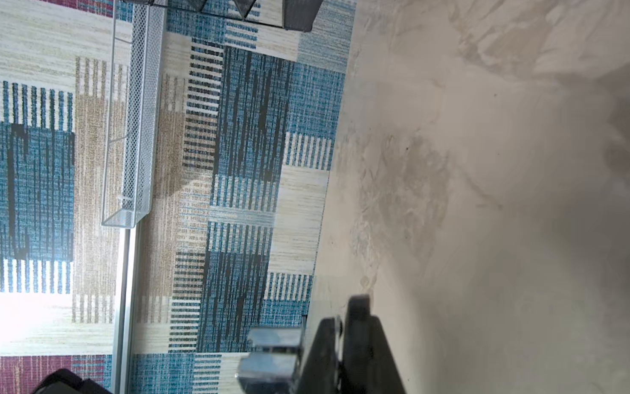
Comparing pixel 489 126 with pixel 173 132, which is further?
pixel 173 132

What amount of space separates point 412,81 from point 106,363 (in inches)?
34.67

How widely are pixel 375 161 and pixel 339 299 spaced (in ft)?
0.672

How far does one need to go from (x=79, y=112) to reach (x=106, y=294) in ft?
1.203

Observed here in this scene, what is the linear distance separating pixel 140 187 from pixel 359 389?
64.9cm

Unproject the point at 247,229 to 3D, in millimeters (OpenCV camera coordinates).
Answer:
(-152, 68, 703)

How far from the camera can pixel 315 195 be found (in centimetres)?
69.4

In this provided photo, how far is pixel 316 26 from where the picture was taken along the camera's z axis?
0.588 meters

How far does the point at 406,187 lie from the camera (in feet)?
0.780

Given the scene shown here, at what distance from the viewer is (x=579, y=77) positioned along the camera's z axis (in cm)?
9.6

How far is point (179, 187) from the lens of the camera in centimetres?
66.0

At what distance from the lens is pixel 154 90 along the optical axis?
57.0 cm

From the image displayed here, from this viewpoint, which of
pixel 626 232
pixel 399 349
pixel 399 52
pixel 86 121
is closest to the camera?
pixel 626 232

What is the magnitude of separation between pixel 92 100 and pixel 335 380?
2.325 feet

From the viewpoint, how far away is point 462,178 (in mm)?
164

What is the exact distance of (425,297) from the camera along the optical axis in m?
0.195

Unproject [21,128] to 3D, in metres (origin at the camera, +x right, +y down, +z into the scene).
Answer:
(-0.542, -0.125, 0.598)

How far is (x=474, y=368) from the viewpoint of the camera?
0.145 meters

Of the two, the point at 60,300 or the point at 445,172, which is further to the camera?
the point at 60,300

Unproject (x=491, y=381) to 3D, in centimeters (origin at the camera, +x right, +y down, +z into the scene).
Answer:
(8.3, 8.0, 13.3)

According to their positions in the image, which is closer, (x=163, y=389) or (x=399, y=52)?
(x=399, y=52)

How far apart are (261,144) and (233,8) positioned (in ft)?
0.848

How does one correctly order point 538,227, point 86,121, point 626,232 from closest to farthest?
point 626,232
point 538,227
point 86,121
